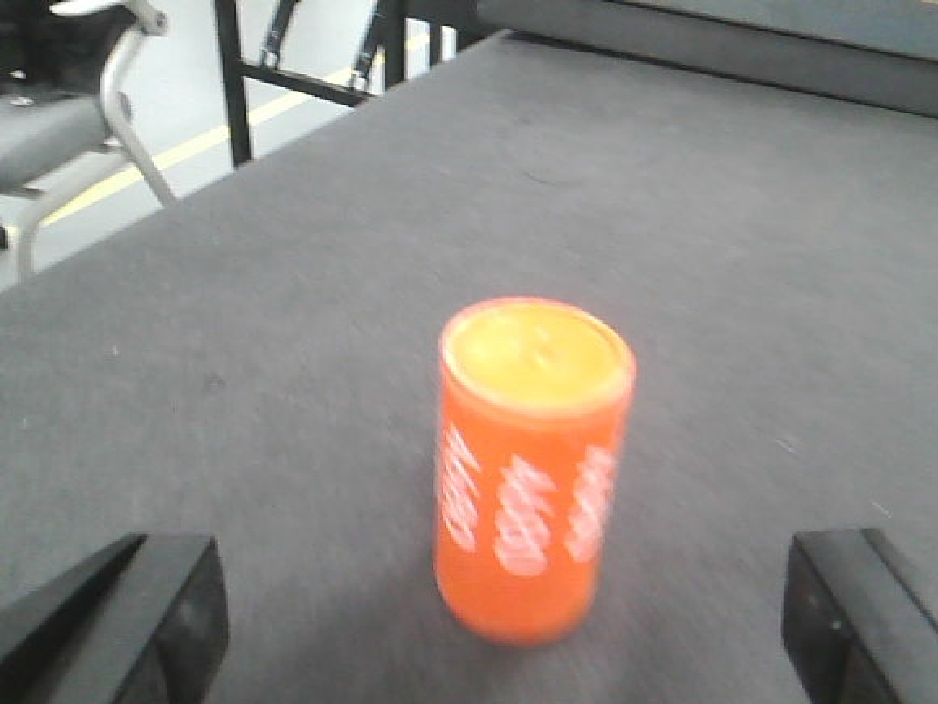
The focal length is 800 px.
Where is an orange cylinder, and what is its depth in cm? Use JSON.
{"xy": [537, 373], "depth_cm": 17.5}
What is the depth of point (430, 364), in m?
0.303
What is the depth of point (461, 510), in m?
0.192
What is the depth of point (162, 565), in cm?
10.3
